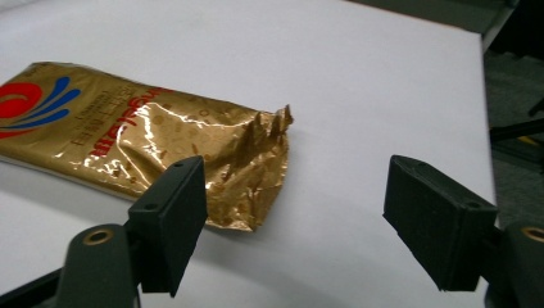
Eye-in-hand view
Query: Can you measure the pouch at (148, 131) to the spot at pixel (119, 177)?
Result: 29 mm
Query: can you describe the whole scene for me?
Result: a gold foil packet with red lettering and a red and blue logo lies on a white tabletop, partly cut off at the left edge. two dark gripper fingers reach in from the bottom, one on each side. past the table's right edge there's a dark floor area.
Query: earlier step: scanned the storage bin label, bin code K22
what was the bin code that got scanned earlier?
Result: K22
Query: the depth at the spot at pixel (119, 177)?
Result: 143 mm
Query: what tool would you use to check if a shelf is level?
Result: a spirit level
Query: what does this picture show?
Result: a shiny gold foil packet lying on a white table, with two dark gripper fingers in front of the camera.
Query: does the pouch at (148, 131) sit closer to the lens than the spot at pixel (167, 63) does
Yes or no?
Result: yes
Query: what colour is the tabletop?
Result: white
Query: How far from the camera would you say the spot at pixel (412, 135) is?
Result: 217 mm
